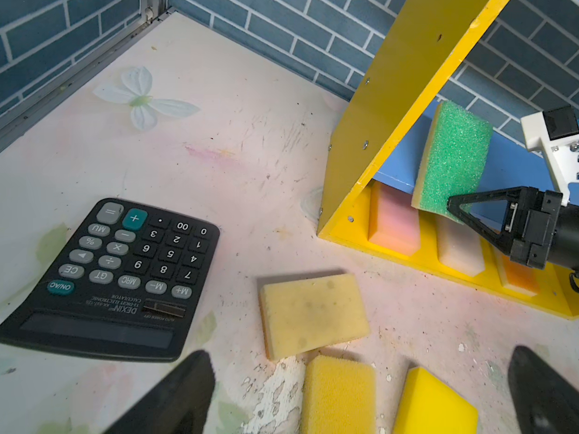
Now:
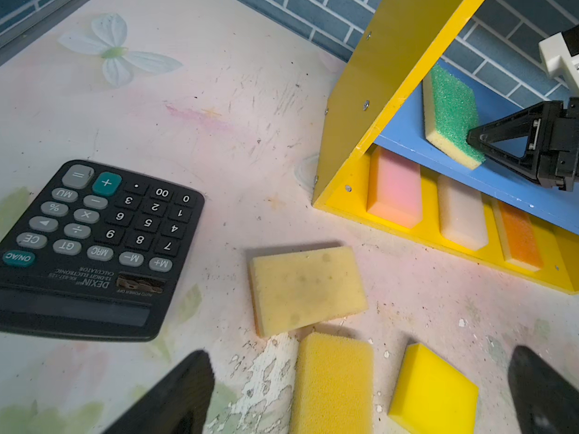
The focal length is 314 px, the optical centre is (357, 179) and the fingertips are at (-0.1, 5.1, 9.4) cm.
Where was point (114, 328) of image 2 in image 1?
[142, 349]
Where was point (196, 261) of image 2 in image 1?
[212, 289]
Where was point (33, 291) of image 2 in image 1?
[73, 316]
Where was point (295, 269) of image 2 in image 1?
[302, 296]
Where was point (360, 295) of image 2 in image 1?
[363, 320]
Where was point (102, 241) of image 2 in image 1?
[131, 271]
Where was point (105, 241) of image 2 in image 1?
[133, 271]
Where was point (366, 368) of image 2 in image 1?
[369, 390]
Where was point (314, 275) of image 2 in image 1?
[320, 301]
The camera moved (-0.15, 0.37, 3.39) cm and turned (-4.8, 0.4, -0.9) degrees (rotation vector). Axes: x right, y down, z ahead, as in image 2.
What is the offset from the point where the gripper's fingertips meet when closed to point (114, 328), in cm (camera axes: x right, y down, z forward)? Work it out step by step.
Match in image 1: (142, 349)
Lens distortion: small
Without the rotation = (142, 349) rotated by (4.8, -0.4, 0.9) degrees = (145, 314)
Parallax in x = 145 - 114 = 31 px
Pixels from centre = 145 - 357 = -212 px
Depth = (focal length * move right - pixels from centre * move ahead) / parallax = (314 * (-0.15) - (-212) * 3.39) / 31 = (-47.1 - (-718.68)) / 31 = 671.58 / 31 = 21.7 cm
Right of the camera: about -16.7 cm
Down from the camera: about 9.5 cm
Offset = (right, down, depth) - fingertips = (-16.7, 9.5, 21.7) - (-0.1, 5.1, 9.4) = (-16.6, 4.4, 12.3) cm
Between the fingers? no
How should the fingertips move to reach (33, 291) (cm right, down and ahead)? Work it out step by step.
Match in image 1: (73, 316)
Lens distortion: small
Without the rotation = (73, 316) rotated by (4.8, -0.4, 0.9) degrees = (76, 282)
Parallax in x = 76 - 33 = 43 px
Pixels from centre = 76 - 357 = -281 px
Depth = (focal length * move right - pixels from centre * move ahead) / parallax = (314 * (-0.15) - (-281) * 3.39) / 43 = (-47.1 - (-952.59)) / 43 = 905.49 / 43 = 21.1 cm
Right of the camera: about -21.8 cm
Down from the camera: about 6.9 cm
Offset = (right, down, depth) - fingertips = (-21.8, 6.9, 21.1) - (-0.1, 5.1, 9.4) = (-21.7, 1.8, 11.7) cm
Between the fingers? no
